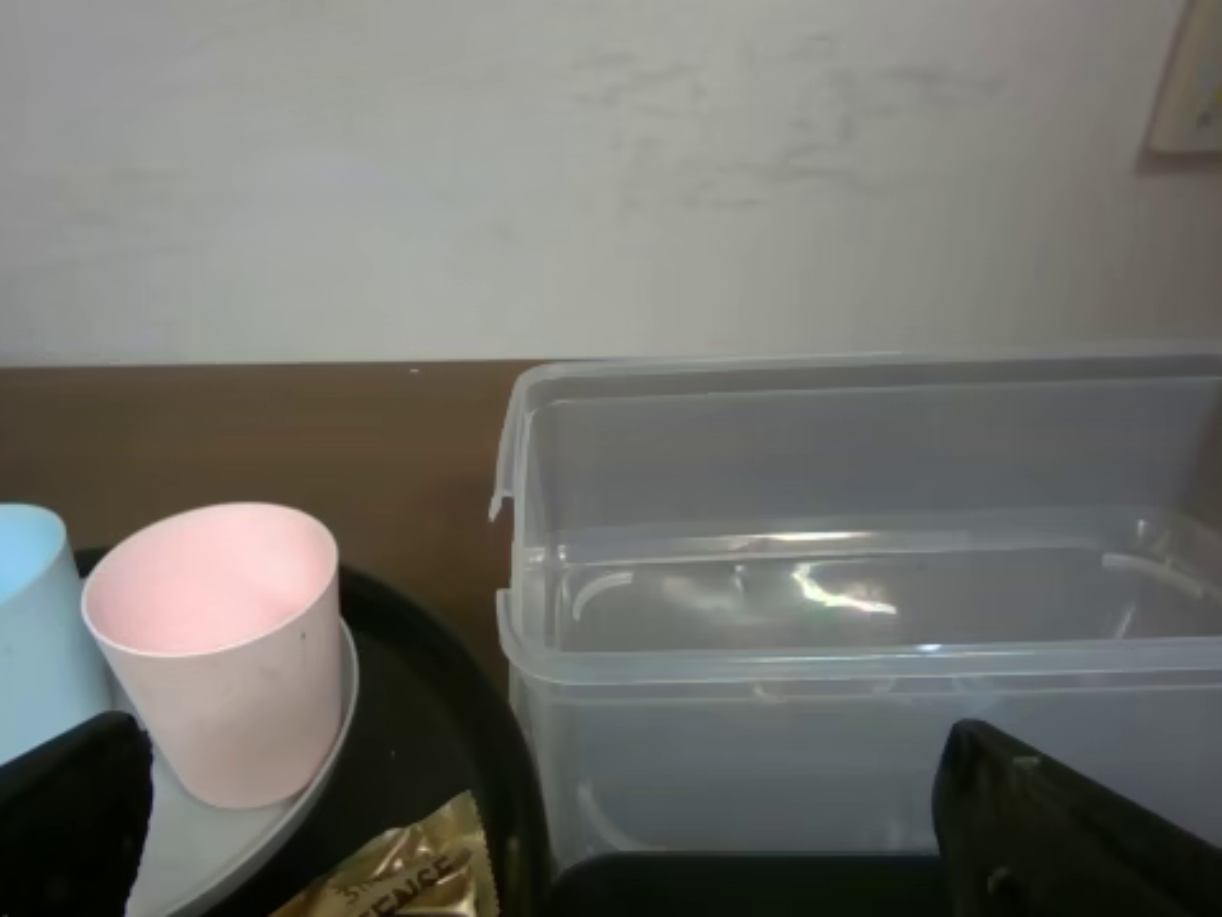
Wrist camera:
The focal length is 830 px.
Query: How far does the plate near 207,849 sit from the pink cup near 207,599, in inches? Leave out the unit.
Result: 3.2
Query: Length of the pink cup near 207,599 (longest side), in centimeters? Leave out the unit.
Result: 10.0
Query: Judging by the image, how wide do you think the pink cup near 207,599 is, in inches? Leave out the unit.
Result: 2.6
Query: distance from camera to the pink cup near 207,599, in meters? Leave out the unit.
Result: 0.286
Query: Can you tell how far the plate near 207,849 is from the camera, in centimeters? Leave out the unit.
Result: 27.2
